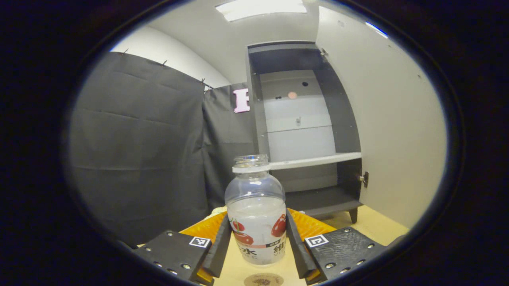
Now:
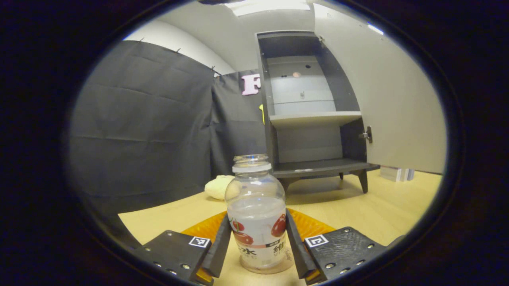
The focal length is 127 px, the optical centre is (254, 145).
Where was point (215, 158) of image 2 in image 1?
[210, 182]
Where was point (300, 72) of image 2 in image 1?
[296, 92]
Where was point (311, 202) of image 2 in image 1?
hidden
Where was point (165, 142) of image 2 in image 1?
[158, 169]
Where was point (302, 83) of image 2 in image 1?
[299, 106]
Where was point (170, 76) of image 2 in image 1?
[157, 95]
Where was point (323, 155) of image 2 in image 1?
[317, 184]
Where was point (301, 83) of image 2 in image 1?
[297, 106]
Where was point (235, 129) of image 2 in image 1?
[227, 152]
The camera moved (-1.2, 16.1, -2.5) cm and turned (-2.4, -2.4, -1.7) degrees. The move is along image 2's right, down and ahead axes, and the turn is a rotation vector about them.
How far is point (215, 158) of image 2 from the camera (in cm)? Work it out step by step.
In image 1: (210, 182)
Lens distortion: too large to triangulate
Depth: about 102.4 cm
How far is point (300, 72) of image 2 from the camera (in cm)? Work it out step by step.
In image 1: (296, 92)
Lens distortion: too large to triangulate
Depth: about 64.6 cm
